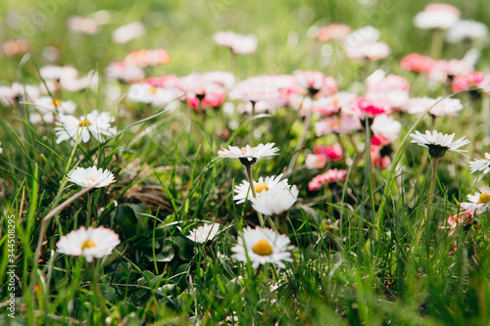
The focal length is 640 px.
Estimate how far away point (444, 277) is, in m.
0.25
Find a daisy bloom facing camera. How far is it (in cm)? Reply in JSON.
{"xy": [263, 247], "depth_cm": 24.0}
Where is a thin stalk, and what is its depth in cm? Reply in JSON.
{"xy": [428, 204], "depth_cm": 27.1}
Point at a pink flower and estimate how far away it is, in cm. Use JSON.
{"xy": [367, 108], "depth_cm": 31.5}
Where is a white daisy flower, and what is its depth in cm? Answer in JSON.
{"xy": [88, 243], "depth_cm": 23.6}
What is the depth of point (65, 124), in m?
0.32
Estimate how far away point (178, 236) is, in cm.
29.6
